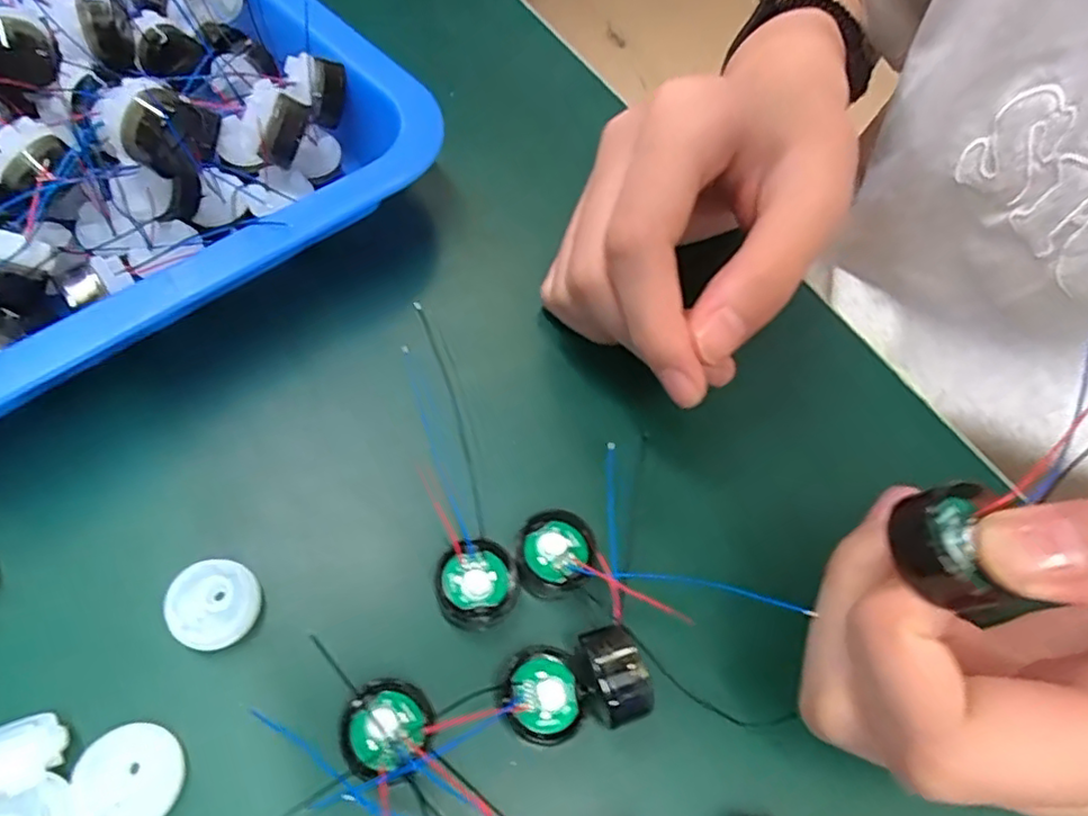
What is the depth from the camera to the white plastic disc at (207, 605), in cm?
15.7
